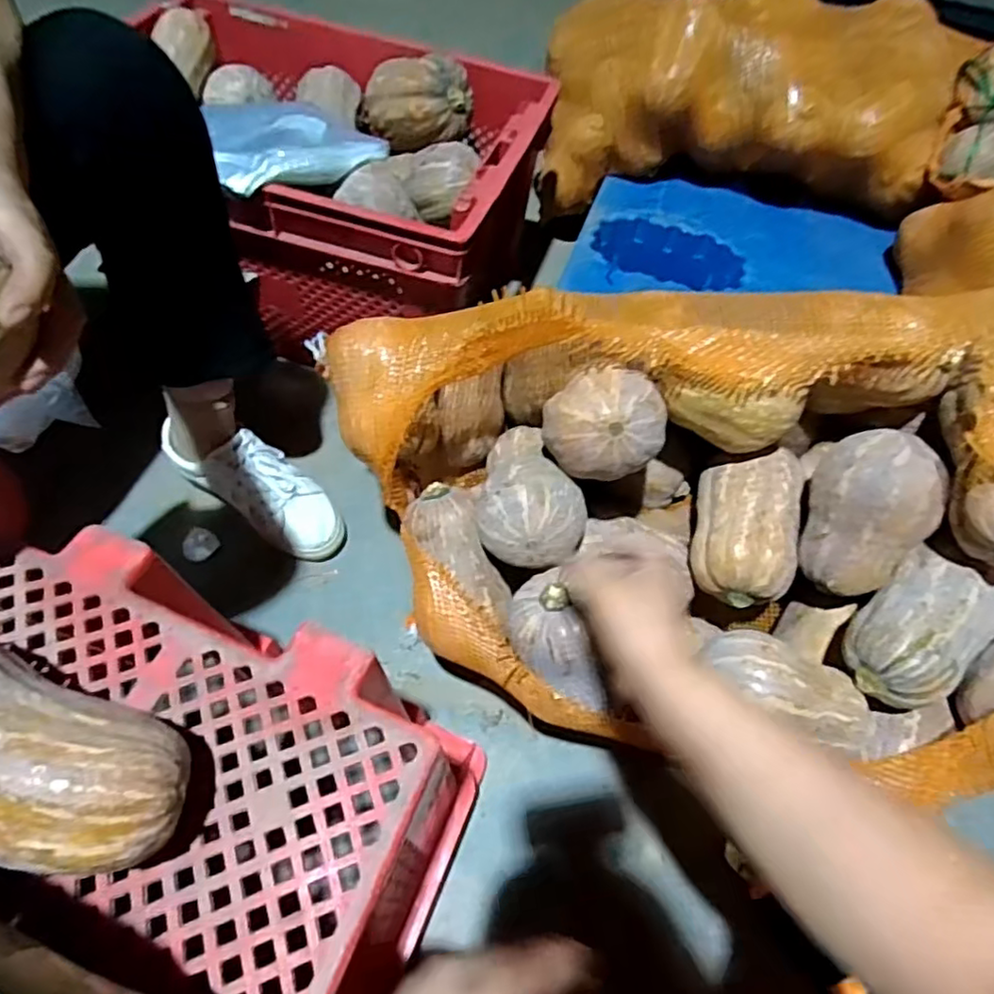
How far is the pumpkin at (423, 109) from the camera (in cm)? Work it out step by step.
Opposite edges: (361, 103), (472, 102)
Real size ≈ 15.9 cm
Apparent size = √((472 − 361)² + (103 − 102)²) = 111 px
Focal length ≈ 630 px
Depth = focal length × real size ÷ apparent size = 630 × 15.9 ÷ 111 = 90.2 cm
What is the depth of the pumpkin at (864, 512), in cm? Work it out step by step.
Opposite edges: (873, 430), (873, 592)
Real size ≈ 14.9 cm
Apparent size = 592 − 430 = 162 px
Depth = focal length × real size ÷ apparent size = 630 × 14.9 ÷ 162 = 57.9 cm
